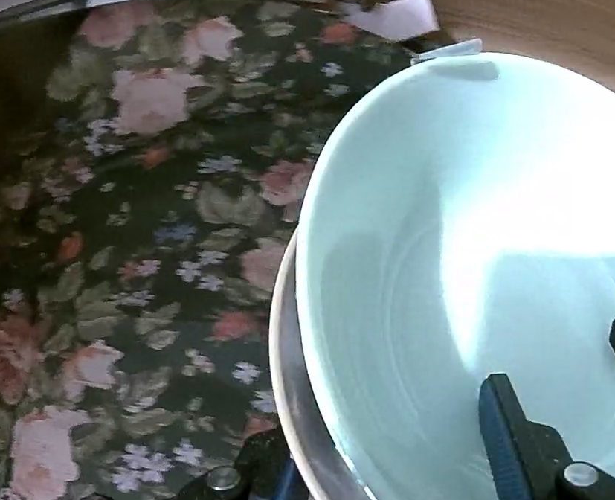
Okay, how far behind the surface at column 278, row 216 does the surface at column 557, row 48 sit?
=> Looks like 0.088 m.
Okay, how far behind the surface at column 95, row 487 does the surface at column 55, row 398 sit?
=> Looks like 0.028 m.
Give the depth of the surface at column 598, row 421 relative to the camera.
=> Looks like 0.112 m.
